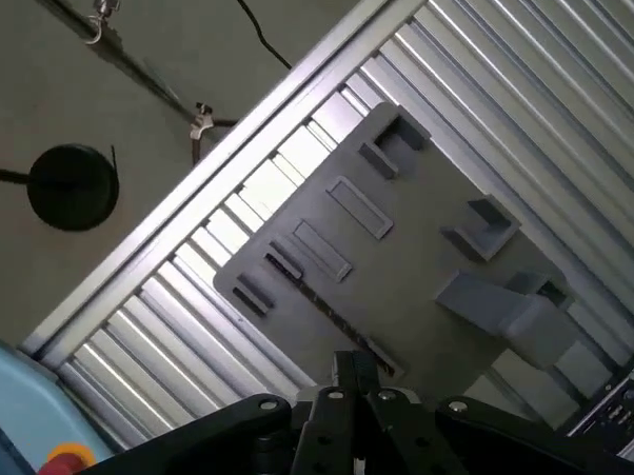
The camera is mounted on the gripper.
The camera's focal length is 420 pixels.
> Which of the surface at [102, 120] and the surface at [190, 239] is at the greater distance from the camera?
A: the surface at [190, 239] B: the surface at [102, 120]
B
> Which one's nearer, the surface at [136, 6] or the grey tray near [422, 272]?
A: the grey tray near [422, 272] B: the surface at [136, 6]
A
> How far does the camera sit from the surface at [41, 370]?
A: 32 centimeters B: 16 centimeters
A
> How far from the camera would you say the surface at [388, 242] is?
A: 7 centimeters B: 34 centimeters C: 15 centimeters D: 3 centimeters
B
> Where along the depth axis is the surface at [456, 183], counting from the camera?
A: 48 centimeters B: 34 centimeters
B
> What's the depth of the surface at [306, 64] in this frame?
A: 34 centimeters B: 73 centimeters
A
